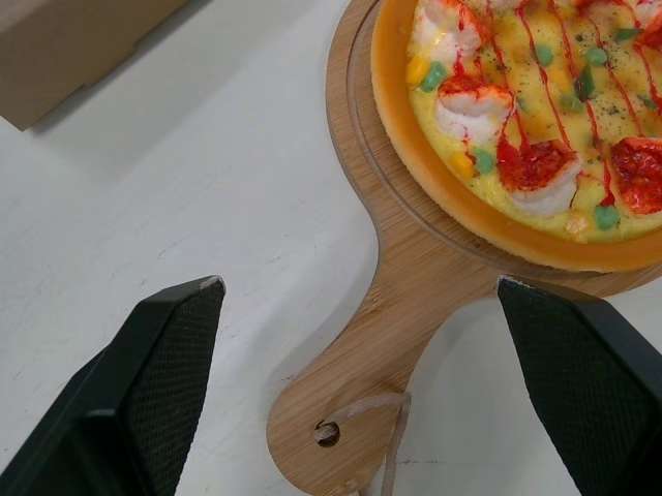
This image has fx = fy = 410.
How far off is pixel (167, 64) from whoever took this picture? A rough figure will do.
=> 20 centimetres
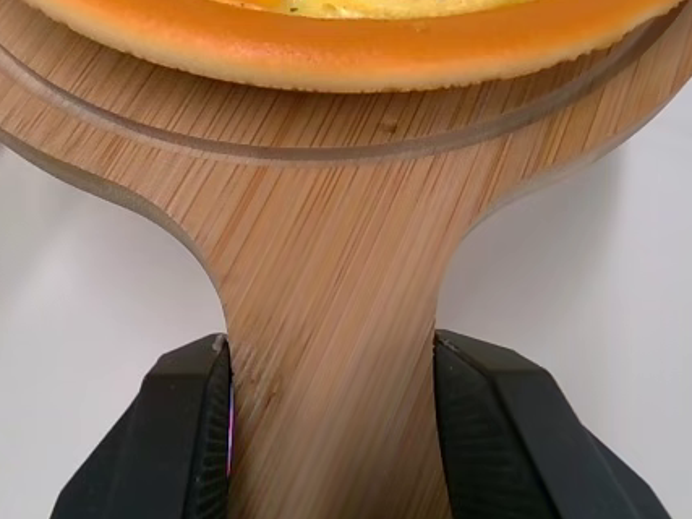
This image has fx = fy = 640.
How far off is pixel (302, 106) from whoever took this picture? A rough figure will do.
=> 11 centimetres
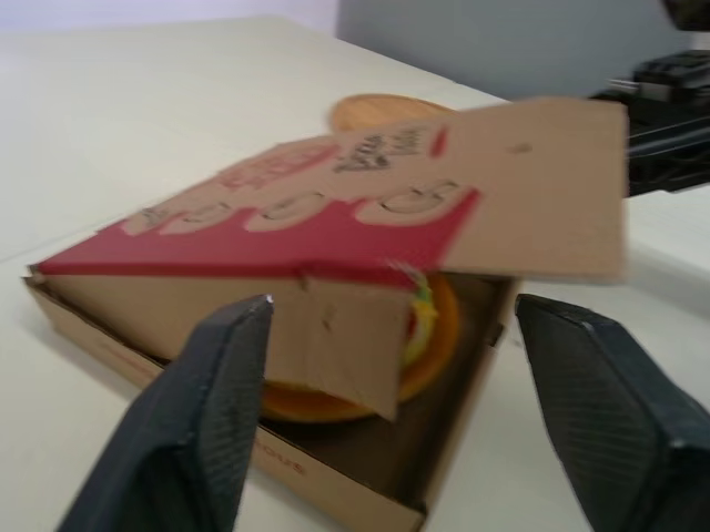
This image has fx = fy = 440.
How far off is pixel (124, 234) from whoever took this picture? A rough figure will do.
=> 21 centimetres
